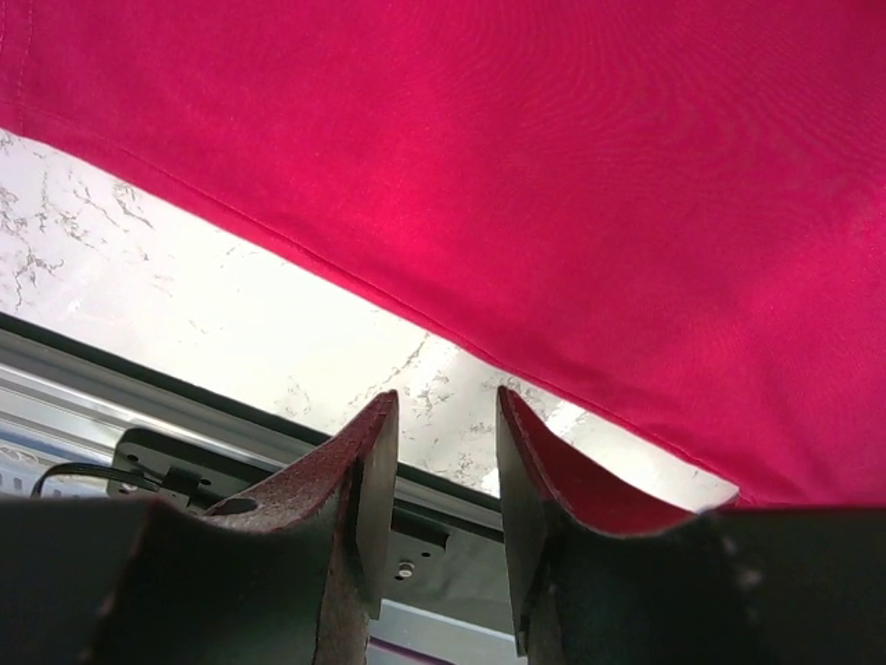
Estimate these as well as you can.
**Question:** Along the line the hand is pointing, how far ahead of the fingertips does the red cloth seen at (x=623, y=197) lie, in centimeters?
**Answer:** 7.5 centimeters

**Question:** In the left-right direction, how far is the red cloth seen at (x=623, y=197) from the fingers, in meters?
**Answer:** 0.062 meters to the right

